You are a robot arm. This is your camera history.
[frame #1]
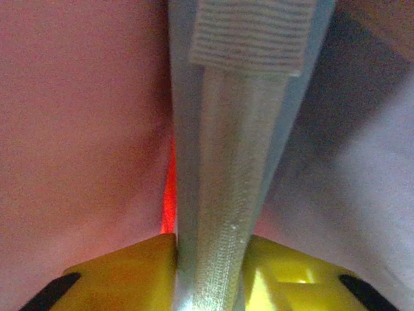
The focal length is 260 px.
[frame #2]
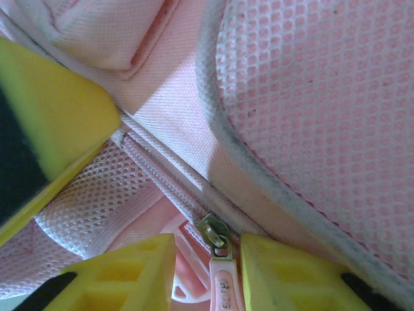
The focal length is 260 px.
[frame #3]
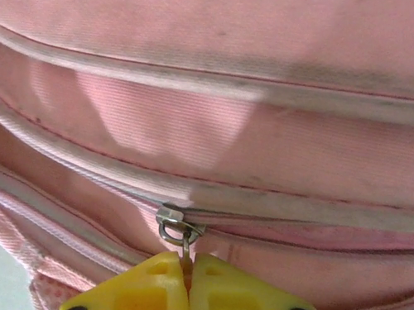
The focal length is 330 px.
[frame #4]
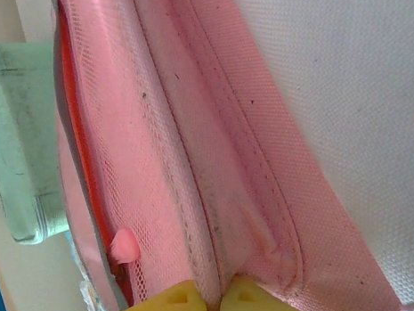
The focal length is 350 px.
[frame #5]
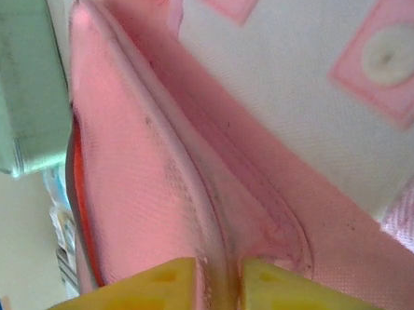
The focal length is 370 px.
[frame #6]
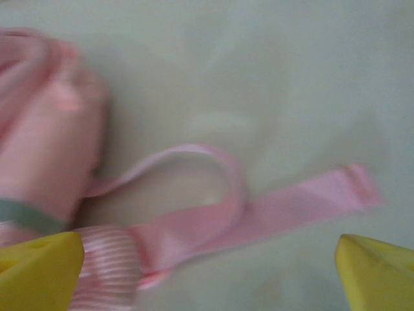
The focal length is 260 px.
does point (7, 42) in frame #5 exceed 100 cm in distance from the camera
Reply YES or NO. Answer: NO
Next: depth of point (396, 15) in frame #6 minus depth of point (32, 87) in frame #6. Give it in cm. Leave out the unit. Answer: 6.0
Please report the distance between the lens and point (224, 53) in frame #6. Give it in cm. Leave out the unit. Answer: 21.6
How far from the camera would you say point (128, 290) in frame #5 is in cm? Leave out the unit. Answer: 7.4
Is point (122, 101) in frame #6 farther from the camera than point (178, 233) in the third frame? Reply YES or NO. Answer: YES
